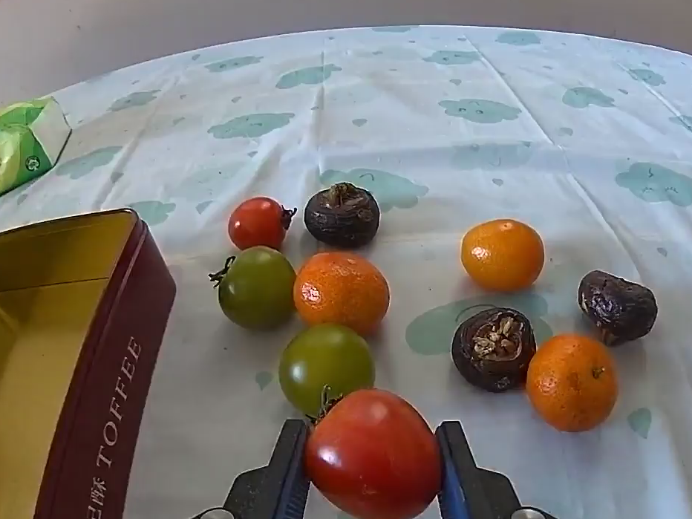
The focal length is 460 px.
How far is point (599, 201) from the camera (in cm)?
26.1
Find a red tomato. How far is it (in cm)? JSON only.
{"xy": [374, 461], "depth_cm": 9.6}
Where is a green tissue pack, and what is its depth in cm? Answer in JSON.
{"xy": [15, 146], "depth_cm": 29.3}
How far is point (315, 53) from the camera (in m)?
0.441
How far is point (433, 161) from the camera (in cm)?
29.0
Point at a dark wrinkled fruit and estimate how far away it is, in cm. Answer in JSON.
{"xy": [621, 307], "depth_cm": 18.4}
